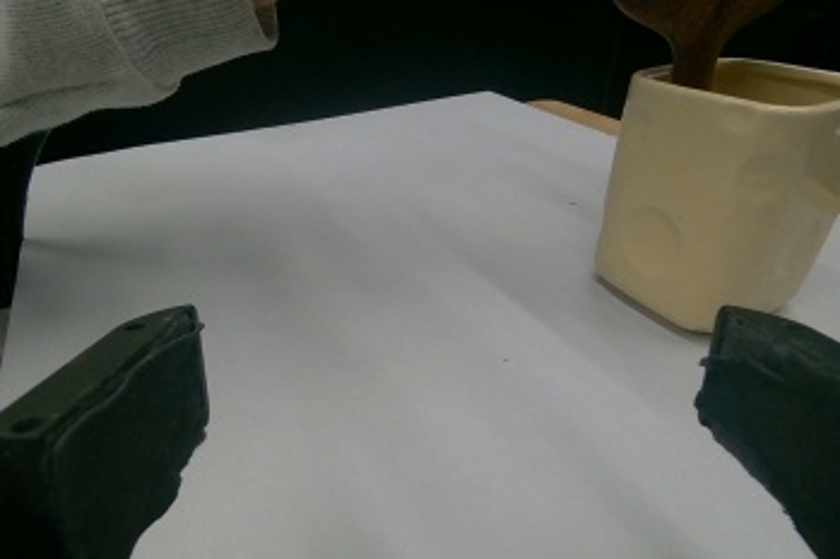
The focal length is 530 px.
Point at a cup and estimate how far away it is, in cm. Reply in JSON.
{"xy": [740, 155], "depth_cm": 20.0}
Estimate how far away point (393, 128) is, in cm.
52.9
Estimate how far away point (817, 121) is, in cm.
18.8
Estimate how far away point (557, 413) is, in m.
0.214
